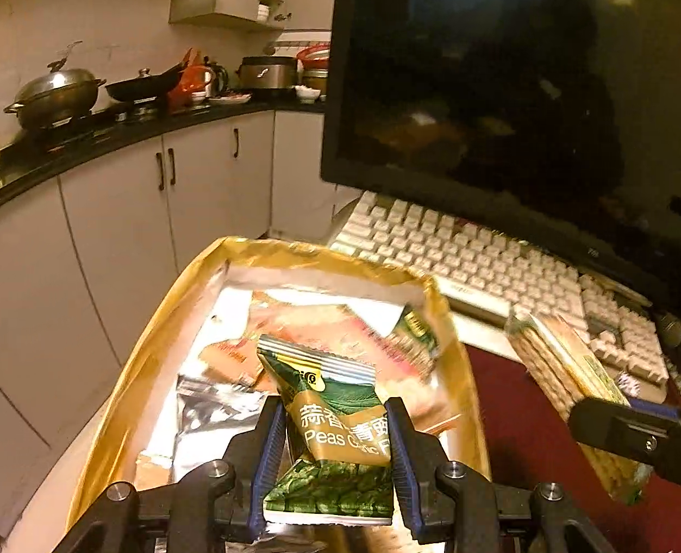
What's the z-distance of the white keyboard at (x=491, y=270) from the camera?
32.6 cm
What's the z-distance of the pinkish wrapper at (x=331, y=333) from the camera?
18.6 cm
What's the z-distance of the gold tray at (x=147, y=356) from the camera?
16.1 cm
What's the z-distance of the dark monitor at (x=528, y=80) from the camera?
26.4 cm
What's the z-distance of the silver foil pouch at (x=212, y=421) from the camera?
13.2 cm
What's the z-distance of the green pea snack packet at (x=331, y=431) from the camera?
8.6 cm
